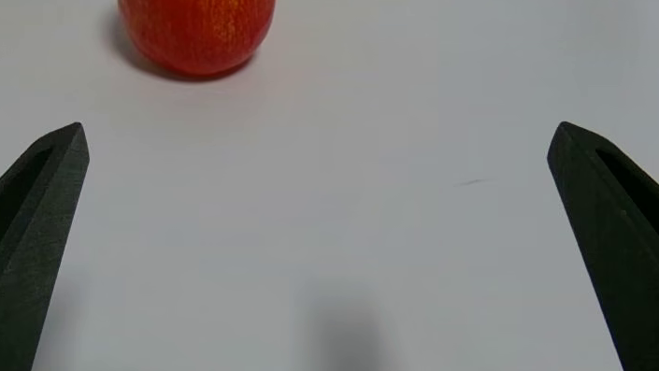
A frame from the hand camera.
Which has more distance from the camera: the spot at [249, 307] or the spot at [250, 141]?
the spot at [250, 141]

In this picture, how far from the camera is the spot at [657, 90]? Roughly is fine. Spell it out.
three hundred seventy-eight millimetres

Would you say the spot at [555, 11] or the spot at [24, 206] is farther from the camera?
the spot at [555, 11]

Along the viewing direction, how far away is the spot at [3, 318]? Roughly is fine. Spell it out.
eighty-three millimetres

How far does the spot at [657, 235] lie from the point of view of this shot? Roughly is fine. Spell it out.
one hundred millimetres

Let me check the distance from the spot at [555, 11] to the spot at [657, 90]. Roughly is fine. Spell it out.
ninety-three millimetres

